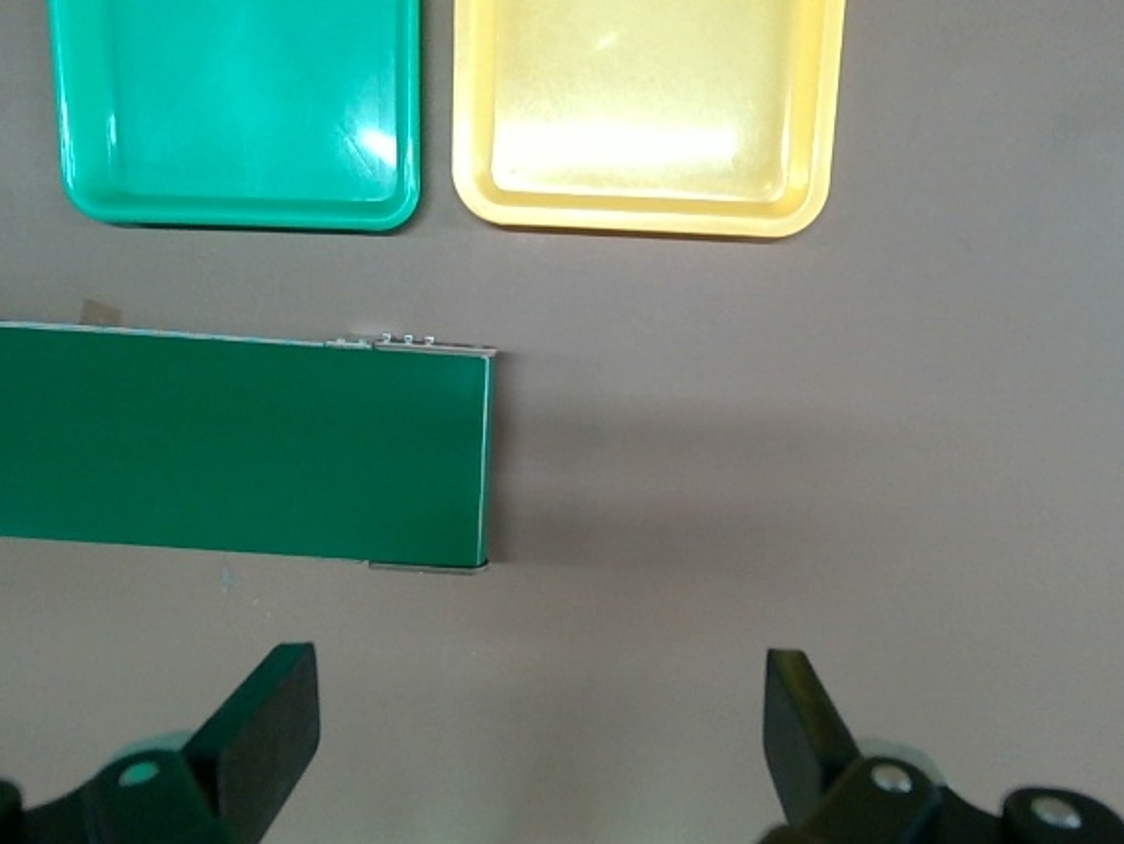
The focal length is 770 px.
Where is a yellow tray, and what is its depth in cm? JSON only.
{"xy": [643, 79], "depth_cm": 54.7}
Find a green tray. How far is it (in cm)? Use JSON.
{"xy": [241, 73], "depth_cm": 54.5}
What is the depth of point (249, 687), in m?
0.130
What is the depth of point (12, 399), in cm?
51.3
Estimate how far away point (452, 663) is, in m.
0.620
